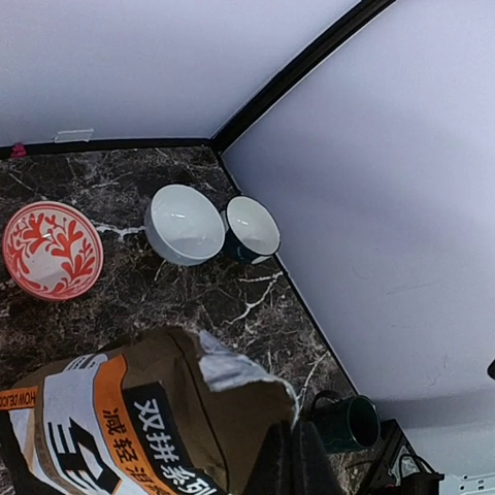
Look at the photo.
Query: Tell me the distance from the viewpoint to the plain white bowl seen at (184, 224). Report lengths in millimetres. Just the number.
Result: 499
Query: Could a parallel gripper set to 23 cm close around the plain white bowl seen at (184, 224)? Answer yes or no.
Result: yes
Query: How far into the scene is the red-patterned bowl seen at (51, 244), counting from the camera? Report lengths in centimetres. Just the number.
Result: 34.7
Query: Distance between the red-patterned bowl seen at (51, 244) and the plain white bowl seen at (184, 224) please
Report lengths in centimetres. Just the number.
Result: 19.8
